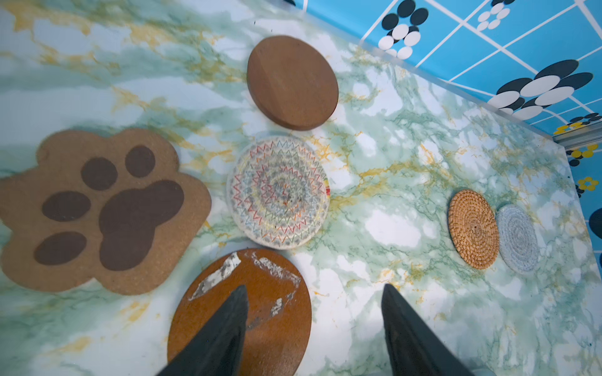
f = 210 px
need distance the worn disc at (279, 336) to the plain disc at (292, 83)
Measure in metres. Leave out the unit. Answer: 0.232
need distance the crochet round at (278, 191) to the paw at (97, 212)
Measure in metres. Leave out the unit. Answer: 0.134
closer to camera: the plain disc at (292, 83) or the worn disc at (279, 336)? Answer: worn disc
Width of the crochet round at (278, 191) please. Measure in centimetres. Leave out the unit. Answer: 10.2
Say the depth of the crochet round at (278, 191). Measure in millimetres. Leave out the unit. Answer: 207
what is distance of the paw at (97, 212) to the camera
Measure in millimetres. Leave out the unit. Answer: 152
